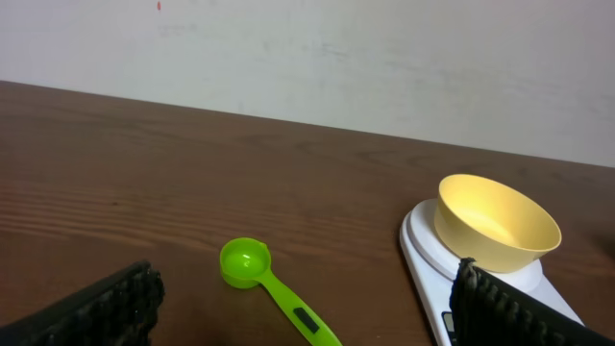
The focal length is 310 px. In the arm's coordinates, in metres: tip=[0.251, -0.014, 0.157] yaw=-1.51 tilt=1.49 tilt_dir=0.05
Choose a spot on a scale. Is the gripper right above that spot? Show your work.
Scale: pixel (432, 260)
Where the gripper would land: below the image
Error right in the image ≈ 0.148 m
Error up in the image ≈ 0.158 m
Image right, in the arm's axes = (cos(yaw), sin(yaw)) = (cos(-1.51), sin(-1.51)) = (0.061, -0.998)
Image up, in the arm's axes = (-sin(yaw), cos(yaw)) = (0.998, 0.061)
Move = error right * image right + error up * image up = 0.148 * (0.061, -0.998) + 0.158 * (0.998, 0.061) = (0.167, -0.138) m
Goal = tip + move = (0.251, -0.014) + (0.167, -0.138) = (0.418, -0.152) m
Length of the move = sqrt(0.167^2 + (-0.138)^2) = 0.217 m
Lined up (within 0.02 m)? 0.217 >= 0.02, so no
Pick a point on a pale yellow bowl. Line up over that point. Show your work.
Pale yellow bowl: pixel (496, 229)
Where the gripper would land: below the image
Error right in the image ≈ 0.237 m
Error up in the image ≈ 0.210 m
Image right, in the arm's axes = (cos(yaw), sin(yaw)) = (cos(-1.51), sin(-1.51)) = (0.061, -0.998)
Image up, in the arm's axes = (-sin(yaw), cos(yaw)) = (0.998, 0.061)
Move = error right * image right + error up * image up = 0.237 * (0.061, -0.998) + 0.210 * (0.998, 0.061) = (0.224, -0.224) m
Goal = tip + move = (0.251, -0.014) + (0.224, -0.224) = (0.475, -0.238) m
Length of the move = sqrt(0.224^2 + (-0.224)^2) = 0.317 m
Already lined up (within 0.02 m)? 0.317 >= 0.02, so no
